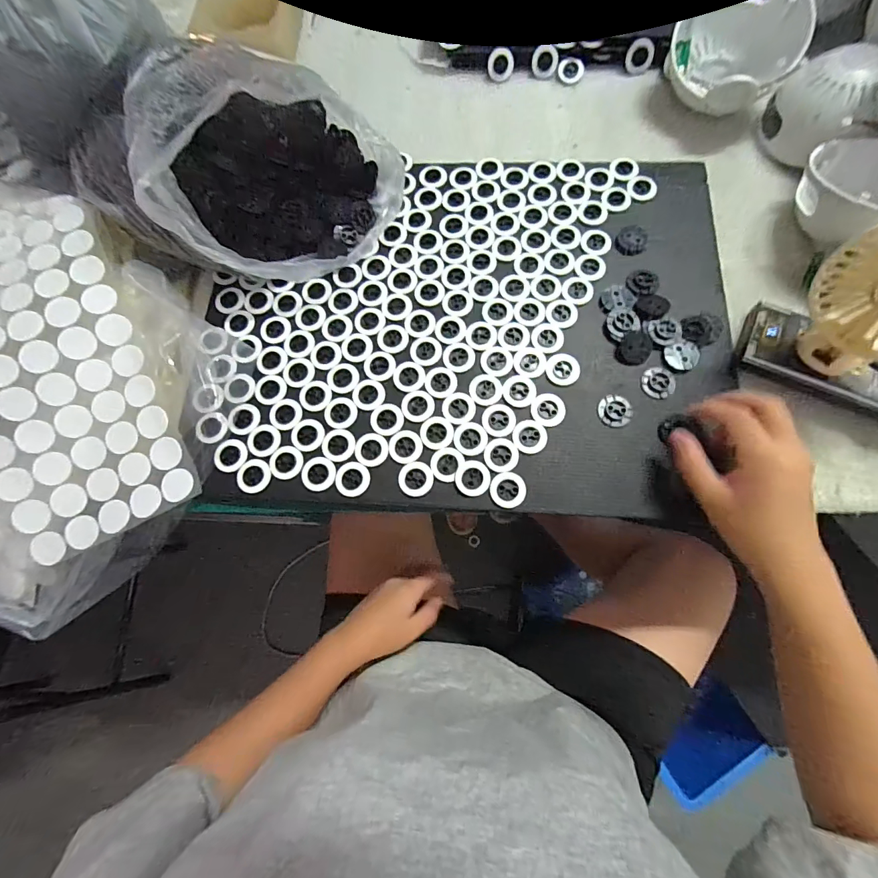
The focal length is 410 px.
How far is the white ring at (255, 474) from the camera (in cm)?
34.9
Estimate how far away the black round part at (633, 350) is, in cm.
36.2
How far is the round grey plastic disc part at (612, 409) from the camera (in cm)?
34.9
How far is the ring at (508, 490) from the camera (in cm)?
33.3
